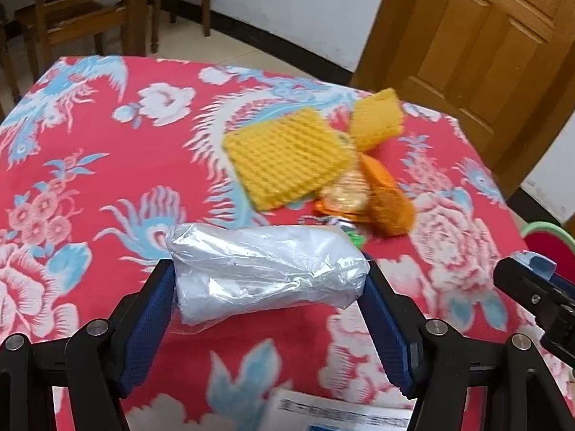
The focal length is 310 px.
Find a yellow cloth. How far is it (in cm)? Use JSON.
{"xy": [290, 155], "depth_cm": 23.7}
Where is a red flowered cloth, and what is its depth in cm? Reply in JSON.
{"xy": [111, 153], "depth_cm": 23.5}
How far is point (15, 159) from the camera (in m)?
0.206
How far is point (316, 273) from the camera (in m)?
0.105
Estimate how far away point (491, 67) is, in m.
1.143
